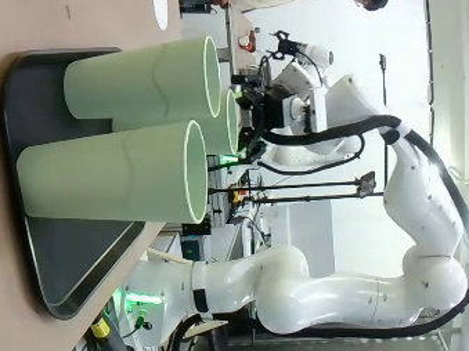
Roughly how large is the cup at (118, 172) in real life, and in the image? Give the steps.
Actual size ≈ 17.0 cm
Edges: (17, 172), (206, 172)
Apparent size = 206 − 17 = 189 px
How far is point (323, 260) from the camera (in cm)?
269.8
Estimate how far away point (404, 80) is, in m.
3.87
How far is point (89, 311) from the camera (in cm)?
55.1
